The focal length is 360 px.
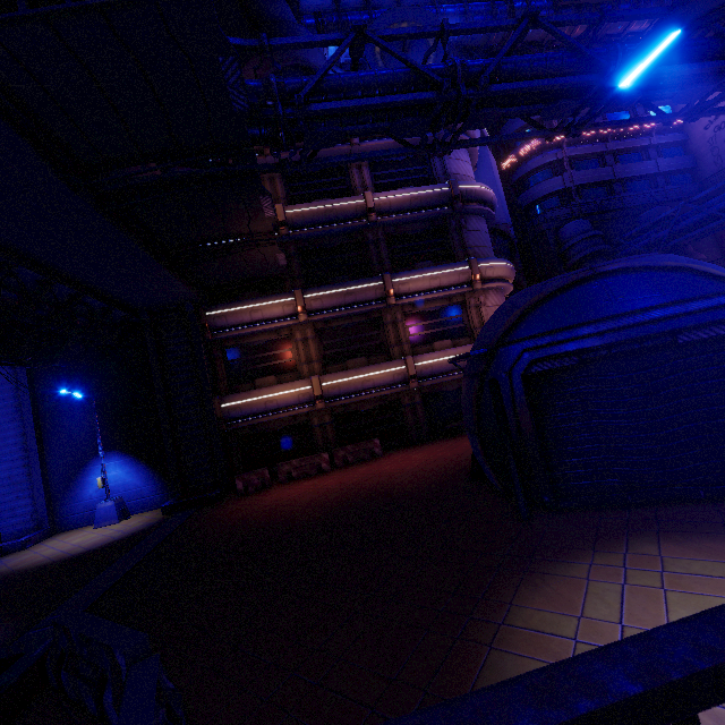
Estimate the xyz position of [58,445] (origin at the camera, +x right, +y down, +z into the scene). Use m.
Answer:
(-14.32, 3.92, 17.06)

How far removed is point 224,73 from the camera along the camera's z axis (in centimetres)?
711

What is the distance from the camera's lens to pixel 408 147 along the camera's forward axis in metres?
11.9

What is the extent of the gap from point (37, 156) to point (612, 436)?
43.4 feet

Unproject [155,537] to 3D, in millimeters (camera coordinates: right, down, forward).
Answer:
(-7026, 5948, 12320)

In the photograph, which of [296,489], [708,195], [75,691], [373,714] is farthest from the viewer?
[708,195]

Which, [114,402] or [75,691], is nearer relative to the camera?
[75,691]

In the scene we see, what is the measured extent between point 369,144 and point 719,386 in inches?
784

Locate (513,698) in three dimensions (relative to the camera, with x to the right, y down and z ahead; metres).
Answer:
(0.27, 0.61, 0.66)

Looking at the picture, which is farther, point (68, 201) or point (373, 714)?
point (68, 201)

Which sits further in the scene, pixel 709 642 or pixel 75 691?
pixel 75 691

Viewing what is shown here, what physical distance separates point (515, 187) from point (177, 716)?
44.8 meters

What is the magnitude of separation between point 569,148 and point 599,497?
39.4m

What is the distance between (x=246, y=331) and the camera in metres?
18.8

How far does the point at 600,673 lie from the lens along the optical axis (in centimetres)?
67

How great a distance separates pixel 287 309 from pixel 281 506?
9.96 meters

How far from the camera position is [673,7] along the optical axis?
36.1 feet

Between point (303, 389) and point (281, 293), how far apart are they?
16.8 feet

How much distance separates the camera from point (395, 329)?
20.3 m

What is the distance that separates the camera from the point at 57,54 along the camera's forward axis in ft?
20.2

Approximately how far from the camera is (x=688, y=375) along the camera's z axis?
7.03 meters

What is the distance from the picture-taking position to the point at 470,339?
20.9 meters

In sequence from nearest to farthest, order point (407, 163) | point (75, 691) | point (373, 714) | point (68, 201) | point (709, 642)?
point (709, 642)
point (373, 714)
point (75, 691)
point (68, 201)
point (407, 163)
